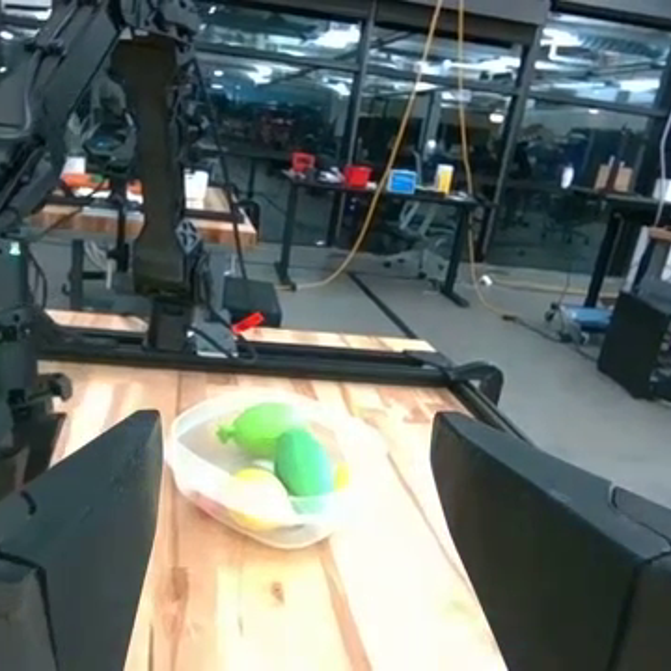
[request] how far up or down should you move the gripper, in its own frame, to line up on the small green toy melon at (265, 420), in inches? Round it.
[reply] Down: 8 in
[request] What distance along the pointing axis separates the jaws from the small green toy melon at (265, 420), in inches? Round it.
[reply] Around 15 in
